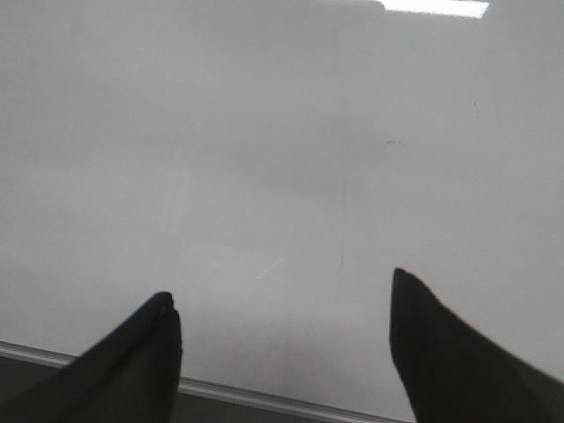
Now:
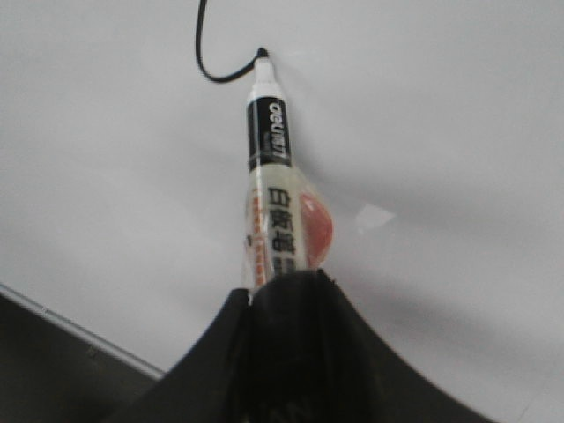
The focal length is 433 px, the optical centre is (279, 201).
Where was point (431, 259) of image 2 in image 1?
[257, 161]
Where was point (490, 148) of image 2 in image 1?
[266, 78]
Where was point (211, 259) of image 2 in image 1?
[115, 216]
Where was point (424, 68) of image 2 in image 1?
[223, 39]
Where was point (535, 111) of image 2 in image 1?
[279, 52]
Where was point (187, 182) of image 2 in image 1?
[91, 152]
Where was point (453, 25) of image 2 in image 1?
[231, 14]
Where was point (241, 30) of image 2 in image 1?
[120, 33]
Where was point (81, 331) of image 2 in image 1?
out of view
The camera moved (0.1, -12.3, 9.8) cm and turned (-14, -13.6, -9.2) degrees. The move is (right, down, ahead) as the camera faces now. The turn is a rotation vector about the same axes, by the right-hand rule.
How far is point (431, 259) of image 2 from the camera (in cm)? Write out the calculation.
In image 1: (257, 161)
Lens distortion: small
With the camera's turn undone = (257, 161) rotated by (14, 13.6, 9.2) degrees = (379, 53)
Shift in y = 53 - 259 = -206 px
Pixels from centre = 53 - 201 = -148 px
Depth = (focal length · move down - pixels from centre · move ahead) / shift = (433 · (-12.3) - (-148) · 9.8) / (-206) = (-5325.9 - (-1450.4)) / (-206) = -3875.5 / (-206) = 18.8 cm
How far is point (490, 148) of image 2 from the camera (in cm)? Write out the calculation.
In image 1: (266, 78)
Lens distortion: small
With the camera's turn undone = (266, 78) rotated by (14, 13.6, 9.2) degrees = (407, -45)
Shift in y = -45 - 148 = -193 px
Pixels from centre = -45 - 201 = -246 px
Depth = (focal length · move down - pixels from centre · move ahead) / shift = (433 · (-12.3) - (-246) · 9.8) / (-193) = (-5325.9 - (-2410.8)) / (-193) = -2915.1 / (-193) = 15.1 cm
